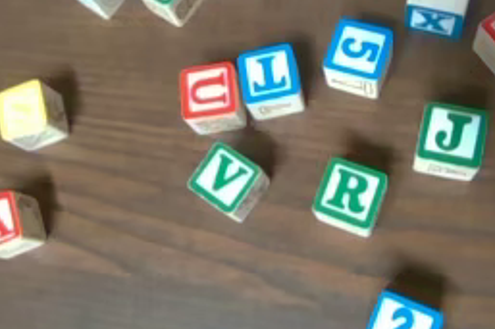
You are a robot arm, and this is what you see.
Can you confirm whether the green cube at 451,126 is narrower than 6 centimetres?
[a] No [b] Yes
[b]
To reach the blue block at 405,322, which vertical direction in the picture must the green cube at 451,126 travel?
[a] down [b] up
[a]
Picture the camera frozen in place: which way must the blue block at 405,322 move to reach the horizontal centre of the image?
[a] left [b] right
[a]
